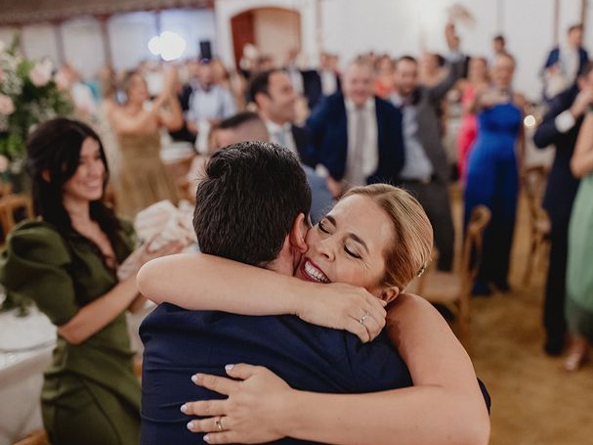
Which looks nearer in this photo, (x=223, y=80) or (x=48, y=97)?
(x=48, y=97)

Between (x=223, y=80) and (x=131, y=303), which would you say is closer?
(x=131, y=303)

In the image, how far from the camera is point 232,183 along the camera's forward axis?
2.91 ft

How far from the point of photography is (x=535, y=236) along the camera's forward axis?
13.6ft

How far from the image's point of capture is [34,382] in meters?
1.91

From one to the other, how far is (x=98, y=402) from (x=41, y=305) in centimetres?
33

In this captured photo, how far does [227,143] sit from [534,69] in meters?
7.74

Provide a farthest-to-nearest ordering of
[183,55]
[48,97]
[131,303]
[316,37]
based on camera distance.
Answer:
[183,55] > [316,37] > [48,97] > [131,303]

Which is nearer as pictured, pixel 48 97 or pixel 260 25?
pixel 48 97

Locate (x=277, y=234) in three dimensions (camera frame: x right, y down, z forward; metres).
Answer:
(-0.03, 0.02, 0.91)

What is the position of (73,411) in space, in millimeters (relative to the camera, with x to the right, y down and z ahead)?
(-628, 532, 1647)

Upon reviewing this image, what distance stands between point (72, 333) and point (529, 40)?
8.77 m

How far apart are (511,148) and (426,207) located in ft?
2.28

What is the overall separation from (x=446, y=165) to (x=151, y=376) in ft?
11.6

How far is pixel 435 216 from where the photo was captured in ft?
13.4

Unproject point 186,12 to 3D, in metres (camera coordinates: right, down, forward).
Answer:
(-2.97, -5.65, 15.69)

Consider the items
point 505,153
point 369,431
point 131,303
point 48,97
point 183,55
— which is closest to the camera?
point 369,431

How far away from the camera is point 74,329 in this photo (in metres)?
1.59

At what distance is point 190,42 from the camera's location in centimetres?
1611

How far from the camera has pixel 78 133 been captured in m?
1.73

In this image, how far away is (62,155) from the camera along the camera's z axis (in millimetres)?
1682

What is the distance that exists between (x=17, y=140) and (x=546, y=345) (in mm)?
3023

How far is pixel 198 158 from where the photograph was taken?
160 inches
